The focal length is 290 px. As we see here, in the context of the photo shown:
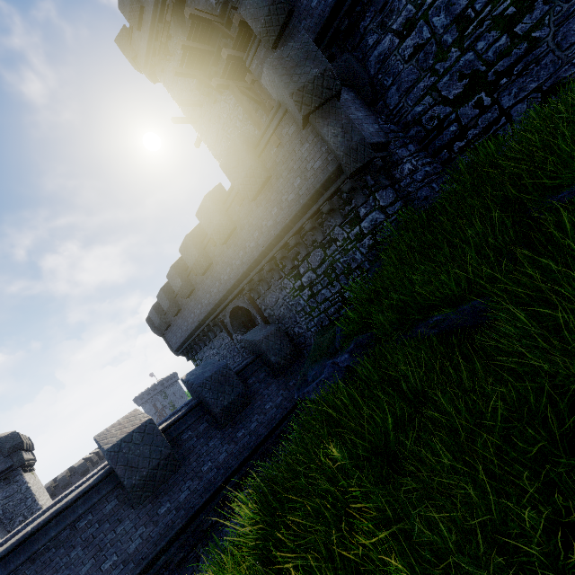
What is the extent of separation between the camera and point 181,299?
60.0 feet

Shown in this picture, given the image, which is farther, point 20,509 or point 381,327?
point 20,509

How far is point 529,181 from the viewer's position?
14.5 feet

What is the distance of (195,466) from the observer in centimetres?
921

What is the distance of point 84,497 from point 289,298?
8.98m

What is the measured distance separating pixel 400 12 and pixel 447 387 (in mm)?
10862

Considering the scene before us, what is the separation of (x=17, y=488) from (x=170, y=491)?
30.3 m

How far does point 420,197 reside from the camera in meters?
9.05

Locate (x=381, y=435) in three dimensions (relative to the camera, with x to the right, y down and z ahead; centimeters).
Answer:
(133, 210, 409)

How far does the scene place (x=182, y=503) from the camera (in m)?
8.63

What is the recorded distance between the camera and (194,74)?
611 inches

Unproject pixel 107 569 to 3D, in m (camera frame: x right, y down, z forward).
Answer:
(-4.55, 7.11, 7.25)

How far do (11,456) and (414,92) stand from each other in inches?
1605

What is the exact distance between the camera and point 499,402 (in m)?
3.27

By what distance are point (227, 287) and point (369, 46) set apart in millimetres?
10968

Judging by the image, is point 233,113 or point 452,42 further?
point 233,113

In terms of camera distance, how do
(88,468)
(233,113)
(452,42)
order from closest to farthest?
(452,42) < (233,113) < (88,468)

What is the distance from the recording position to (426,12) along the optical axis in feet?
27.3

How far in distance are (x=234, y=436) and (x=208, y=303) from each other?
7885 mm

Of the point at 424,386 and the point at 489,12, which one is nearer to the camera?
the point at 424,386

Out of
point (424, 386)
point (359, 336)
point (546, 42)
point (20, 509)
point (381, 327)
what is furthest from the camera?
point (20, 509)

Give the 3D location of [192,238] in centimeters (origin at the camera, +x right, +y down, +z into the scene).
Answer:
(-472, -244, 1432)

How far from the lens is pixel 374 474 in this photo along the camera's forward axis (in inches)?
147
